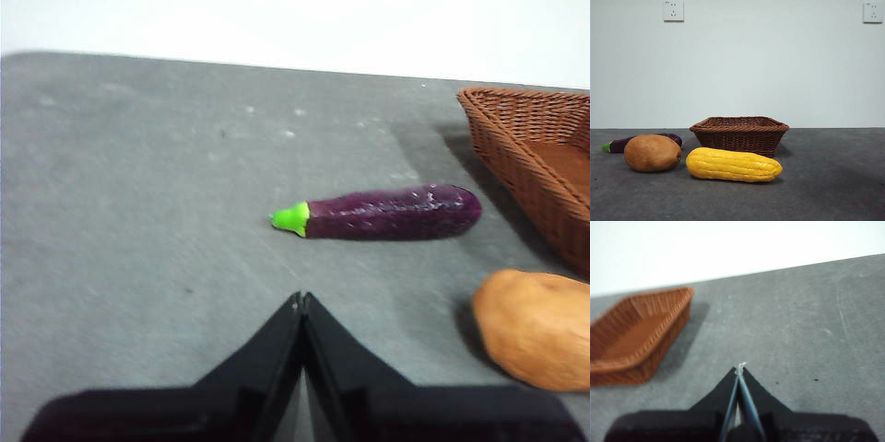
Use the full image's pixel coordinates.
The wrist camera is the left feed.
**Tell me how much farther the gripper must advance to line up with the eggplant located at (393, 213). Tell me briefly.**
Roughly 7.5 inches.

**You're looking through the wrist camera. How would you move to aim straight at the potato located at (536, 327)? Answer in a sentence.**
Slide 4.8 inches to the right and 2.2 inches down.

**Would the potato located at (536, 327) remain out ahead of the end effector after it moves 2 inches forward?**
yes

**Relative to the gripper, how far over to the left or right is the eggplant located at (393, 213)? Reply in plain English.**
Roughly 2.8 inches to the right for the eggplant located at (393, 213).

